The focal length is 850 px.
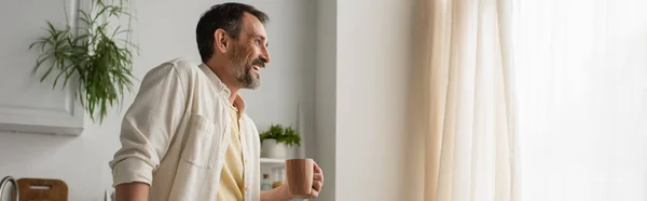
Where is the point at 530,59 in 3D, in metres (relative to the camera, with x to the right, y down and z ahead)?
(0.78, -0.15, 3.24)

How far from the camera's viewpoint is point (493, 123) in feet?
10.8

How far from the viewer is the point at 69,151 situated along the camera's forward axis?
11.0 feet

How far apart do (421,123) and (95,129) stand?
1.37 metres

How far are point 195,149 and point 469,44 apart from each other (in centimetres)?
178

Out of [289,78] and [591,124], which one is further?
[289,78]

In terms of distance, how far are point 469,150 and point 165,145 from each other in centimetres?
173

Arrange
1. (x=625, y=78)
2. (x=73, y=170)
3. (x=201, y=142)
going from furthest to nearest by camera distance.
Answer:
1. (x=73, y=170)
2. (x=625, y=78)
3. (x=201, y=142)

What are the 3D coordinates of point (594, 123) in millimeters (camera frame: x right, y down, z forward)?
(928, 79, 2918)

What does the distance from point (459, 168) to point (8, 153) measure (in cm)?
174

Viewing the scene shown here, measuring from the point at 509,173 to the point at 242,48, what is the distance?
1.39 meters

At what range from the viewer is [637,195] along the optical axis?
8.96ft

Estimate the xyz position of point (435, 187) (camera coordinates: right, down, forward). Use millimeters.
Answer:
(462, 359, 3531)

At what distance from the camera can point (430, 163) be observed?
3.55 metres

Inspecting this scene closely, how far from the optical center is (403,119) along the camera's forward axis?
12.1 ft

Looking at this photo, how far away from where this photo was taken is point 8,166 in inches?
127

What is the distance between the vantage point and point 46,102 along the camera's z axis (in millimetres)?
3062

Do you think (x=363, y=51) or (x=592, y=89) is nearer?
(x=592, y=89)

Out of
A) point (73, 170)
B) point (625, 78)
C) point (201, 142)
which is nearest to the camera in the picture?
point (201, 142)

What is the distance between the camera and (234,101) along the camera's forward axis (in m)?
2.25

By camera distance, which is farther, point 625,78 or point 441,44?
point 441,44

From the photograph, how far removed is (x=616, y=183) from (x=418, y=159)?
103cm

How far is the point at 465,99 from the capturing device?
11.2 ft
